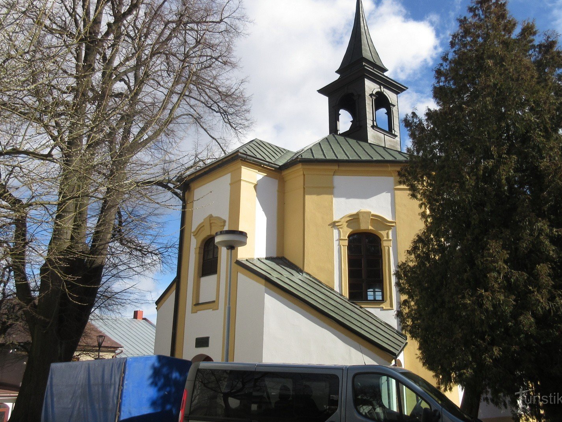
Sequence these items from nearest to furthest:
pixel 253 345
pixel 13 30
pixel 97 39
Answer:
pixel 13 30 < pixel 97 39 < pixel 253 345

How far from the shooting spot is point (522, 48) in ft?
32.2

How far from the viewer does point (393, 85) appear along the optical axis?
18653mm

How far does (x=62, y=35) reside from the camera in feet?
28.3

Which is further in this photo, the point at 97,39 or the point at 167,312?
the point at 167,312

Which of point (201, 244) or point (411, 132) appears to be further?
point (201, 244)

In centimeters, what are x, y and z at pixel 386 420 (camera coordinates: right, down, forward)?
(120, 237, 601)

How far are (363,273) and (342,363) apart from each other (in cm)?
315

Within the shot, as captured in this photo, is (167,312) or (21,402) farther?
(167,312)

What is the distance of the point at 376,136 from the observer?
57.4 ft

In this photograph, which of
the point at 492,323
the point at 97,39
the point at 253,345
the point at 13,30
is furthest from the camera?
the point at 253,345

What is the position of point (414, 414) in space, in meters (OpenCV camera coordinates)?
(1.49, 2.27, 5.91)

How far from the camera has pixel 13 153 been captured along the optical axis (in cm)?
639

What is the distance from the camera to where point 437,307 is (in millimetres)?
8957

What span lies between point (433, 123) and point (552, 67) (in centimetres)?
272

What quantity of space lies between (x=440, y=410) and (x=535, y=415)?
3.53 meters

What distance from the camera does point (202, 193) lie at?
1621 centimetres

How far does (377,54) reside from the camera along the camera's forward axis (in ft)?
67.7

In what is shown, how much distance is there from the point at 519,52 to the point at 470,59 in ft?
3.12

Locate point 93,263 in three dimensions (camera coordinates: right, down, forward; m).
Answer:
(-4.73, 1.32, 13.64)

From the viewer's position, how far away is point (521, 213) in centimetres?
840

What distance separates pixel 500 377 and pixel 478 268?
1661 millimetres

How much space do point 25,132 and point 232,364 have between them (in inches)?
154
